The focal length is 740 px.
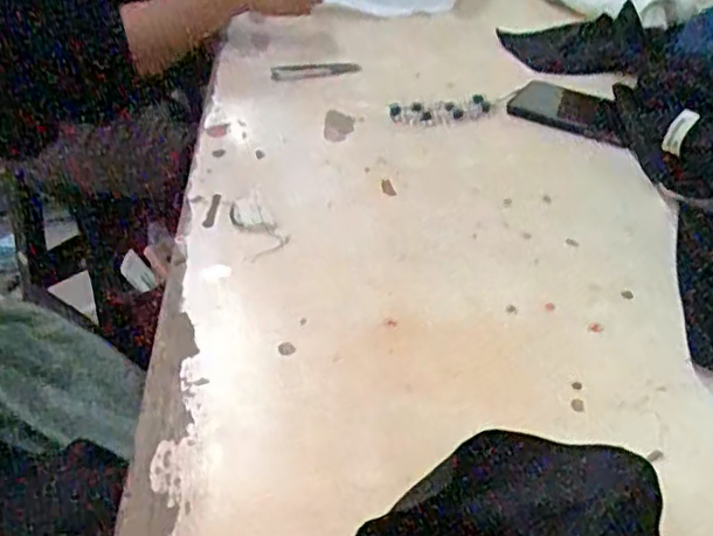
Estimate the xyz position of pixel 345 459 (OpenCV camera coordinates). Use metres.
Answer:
(-0.006, 0.110, 0.422)

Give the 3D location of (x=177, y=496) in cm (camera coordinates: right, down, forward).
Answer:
(-9.9, 12.7, 40.7)

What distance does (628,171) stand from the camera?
0.665 metres

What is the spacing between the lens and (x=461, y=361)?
19.38 inches

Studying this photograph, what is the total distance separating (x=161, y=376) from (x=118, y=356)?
0.755m

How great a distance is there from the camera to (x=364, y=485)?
410 mm

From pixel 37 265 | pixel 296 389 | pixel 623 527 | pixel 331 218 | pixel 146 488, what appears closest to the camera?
pixel 623 527

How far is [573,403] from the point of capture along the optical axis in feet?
1.522

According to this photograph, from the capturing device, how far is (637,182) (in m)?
0.655

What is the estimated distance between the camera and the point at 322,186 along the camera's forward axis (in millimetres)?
651

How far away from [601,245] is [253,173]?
31.2cm

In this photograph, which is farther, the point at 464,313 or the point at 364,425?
the point at 464,313

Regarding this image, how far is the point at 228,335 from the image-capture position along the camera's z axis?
50.7 cm

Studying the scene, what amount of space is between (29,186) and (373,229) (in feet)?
4.054

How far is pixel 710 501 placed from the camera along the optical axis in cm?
41.3

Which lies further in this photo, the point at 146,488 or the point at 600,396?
the point at 600,396

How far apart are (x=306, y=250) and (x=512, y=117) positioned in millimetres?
299

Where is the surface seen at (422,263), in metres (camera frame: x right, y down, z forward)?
(0.051, -0.004, 0.571)

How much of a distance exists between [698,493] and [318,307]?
0.266 m

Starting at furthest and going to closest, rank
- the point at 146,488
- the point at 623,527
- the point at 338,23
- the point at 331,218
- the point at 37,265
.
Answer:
the point at 37,265 > the point at 338,23 > the point at 331,218 > the point at 146,488 > the point at 623,527

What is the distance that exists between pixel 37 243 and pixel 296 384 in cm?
155.2

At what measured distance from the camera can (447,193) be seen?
651 mm

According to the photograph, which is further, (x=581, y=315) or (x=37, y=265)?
(x=37, y=265)
